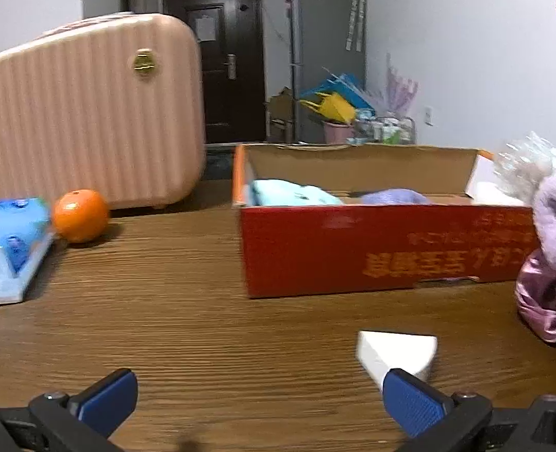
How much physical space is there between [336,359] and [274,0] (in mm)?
4782

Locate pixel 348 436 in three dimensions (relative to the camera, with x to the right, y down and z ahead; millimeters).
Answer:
(36, 101, 165)

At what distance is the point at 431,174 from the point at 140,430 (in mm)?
457

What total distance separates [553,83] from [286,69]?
12.992 ft

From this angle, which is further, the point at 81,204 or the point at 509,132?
the point at 509,132

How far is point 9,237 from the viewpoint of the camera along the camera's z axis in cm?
27.3

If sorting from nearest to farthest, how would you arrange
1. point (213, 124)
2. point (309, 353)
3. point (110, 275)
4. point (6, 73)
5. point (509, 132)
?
point (309, 353)
point (110, 275)
point (6, 73)
point (509, 132)
point (213, 124)

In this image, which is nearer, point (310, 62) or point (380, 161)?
point (380, 161)

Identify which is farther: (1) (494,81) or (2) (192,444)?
(1) (494,81)

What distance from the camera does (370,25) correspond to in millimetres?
2555

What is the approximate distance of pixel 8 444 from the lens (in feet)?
0.183

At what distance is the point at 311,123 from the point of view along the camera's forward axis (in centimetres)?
293.9

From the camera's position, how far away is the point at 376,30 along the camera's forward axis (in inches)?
96.19

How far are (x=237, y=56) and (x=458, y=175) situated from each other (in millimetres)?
4425

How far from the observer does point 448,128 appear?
1.582 m

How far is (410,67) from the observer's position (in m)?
1.942

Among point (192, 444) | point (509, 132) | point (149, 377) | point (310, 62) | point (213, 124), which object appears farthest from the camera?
point (213, 124)

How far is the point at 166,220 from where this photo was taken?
428mm

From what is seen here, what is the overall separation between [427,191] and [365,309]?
0.292 metres

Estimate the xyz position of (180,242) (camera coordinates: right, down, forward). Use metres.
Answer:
(-0.096, 0.015, 0.373)

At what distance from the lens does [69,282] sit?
30.4 centimetres

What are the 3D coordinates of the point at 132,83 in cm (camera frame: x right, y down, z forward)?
(-15.6, -16.0, 38.4)

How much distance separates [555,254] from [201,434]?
23.1cm
